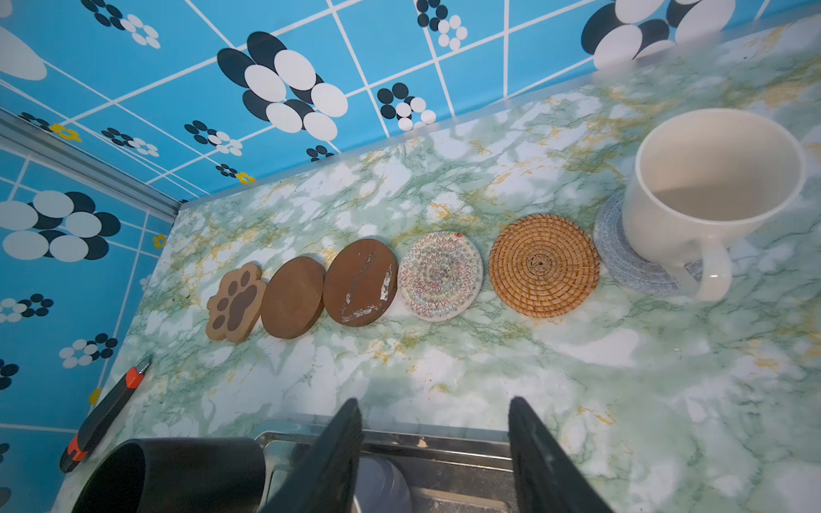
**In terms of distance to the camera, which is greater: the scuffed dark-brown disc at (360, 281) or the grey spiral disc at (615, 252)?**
scuffed dark-brown disc

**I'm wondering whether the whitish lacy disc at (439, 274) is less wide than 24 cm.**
yes

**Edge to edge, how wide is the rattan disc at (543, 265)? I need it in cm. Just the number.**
10.5

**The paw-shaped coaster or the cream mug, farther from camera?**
paw-shaped coaster

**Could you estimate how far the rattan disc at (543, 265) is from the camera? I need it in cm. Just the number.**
29.6

